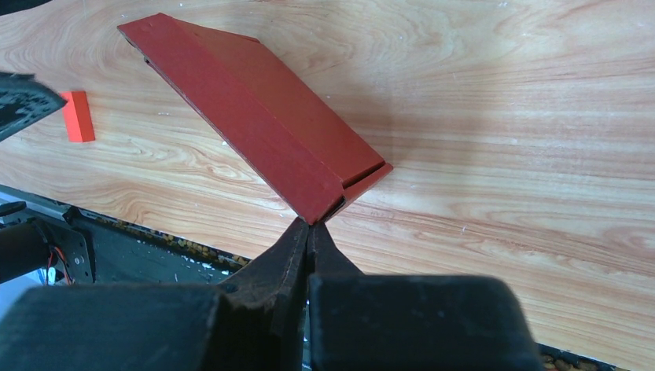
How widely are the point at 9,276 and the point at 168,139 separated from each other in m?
0.29

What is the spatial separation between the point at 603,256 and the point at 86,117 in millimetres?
434

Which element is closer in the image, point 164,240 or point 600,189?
point 600,189

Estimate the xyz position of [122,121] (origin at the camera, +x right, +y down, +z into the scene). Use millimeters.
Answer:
(-197, -62, 319)

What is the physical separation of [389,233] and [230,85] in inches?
5.43

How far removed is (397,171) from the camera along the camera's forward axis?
214 mm

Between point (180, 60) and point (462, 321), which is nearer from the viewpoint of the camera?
point (462, 321)

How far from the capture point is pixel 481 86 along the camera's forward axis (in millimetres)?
181

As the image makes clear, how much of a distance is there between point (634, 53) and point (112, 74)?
0.38 metres

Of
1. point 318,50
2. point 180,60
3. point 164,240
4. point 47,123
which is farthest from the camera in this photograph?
point 47,123

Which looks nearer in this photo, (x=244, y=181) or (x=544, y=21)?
(x=544, y=21)

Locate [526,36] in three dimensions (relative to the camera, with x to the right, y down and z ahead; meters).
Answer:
(0.099, -0.074, 0.167)

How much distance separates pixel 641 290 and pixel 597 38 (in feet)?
0.42

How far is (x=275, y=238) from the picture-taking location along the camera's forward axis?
0.27 meters

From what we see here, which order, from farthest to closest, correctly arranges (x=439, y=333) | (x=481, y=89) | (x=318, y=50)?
(x=318, y=50)
(x=481, y=89)
(x=439, y=333)

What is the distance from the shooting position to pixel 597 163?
0.17 meters

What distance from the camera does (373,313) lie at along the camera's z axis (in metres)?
0.03

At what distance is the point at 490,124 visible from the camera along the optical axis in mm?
184

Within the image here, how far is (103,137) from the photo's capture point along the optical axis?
33.8cm

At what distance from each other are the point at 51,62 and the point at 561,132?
455 mm

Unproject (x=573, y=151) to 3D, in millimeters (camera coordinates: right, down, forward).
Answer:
(125, -17, 171)

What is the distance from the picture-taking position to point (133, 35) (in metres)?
0.15

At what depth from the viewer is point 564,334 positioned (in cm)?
19.5
